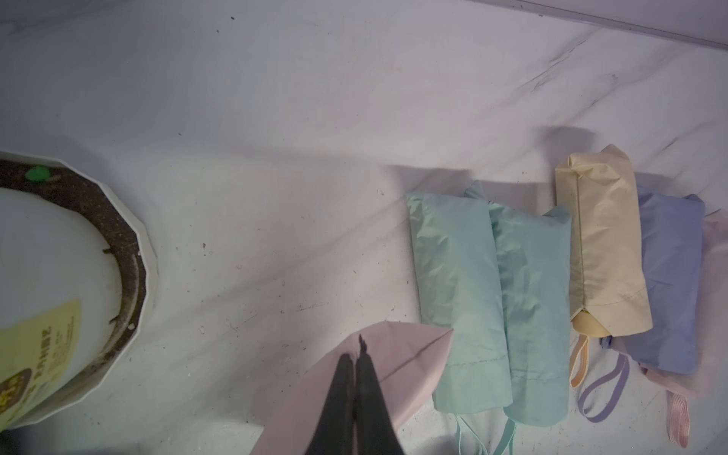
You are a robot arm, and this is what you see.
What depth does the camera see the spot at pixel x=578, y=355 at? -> Its depth is about 268 millimetres.
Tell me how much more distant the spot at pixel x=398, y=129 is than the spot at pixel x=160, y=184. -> That's about 39 millimetres.
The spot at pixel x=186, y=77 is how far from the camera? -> It's 199 millimetres away.
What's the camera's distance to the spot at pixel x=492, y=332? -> Around 204 millimetres.
